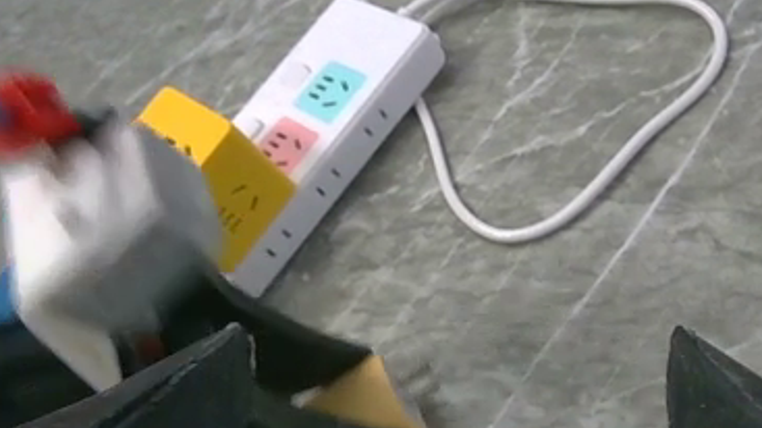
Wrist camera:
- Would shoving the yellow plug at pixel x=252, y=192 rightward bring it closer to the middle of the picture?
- yes
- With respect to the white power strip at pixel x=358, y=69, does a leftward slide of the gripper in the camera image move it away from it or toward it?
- toward it
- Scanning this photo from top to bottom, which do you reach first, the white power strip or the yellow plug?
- the white power strip
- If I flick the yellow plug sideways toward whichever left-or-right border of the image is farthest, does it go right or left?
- right
